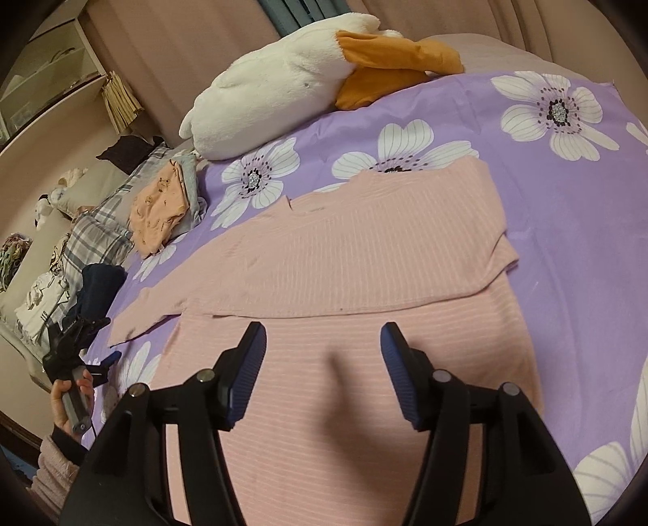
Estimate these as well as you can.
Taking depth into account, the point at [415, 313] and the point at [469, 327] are 4.1cm apart.
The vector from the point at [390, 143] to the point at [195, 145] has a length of 46.9cm.
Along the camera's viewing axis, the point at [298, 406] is 15.9cm out.
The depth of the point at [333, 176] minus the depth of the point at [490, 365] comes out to 24.6cm.
